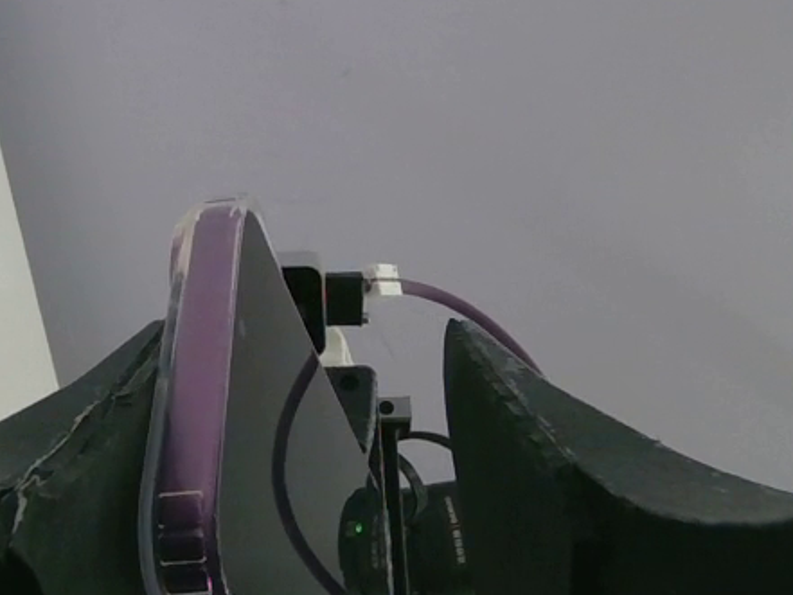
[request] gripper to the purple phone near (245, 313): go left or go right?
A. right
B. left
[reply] B
